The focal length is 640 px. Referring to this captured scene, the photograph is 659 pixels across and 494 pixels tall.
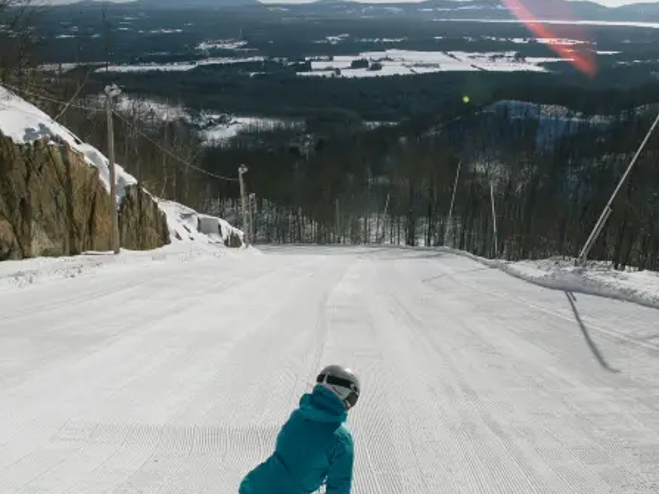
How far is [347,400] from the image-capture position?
349cm

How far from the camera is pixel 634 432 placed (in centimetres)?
580

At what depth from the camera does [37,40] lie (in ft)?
147

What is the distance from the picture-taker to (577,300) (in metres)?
14.8

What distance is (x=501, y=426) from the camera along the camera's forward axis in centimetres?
597

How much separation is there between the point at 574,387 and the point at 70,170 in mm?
20748

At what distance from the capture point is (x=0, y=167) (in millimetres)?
20363

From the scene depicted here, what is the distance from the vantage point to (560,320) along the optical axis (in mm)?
11903

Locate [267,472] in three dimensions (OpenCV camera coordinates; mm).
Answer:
(-340, 1255, 3546)

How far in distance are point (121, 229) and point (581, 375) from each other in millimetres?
23392

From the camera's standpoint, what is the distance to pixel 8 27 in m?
38.8

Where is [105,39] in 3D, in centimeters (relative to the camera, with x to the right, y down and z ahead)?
(-1731, -1606, 5045)

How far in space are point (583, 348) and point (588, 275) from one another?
925 cm

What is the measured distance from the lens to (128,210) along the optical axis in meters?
28.7

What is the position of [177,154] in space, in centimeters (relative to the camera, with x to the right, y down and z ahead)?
(-1737, -1060, 7437)
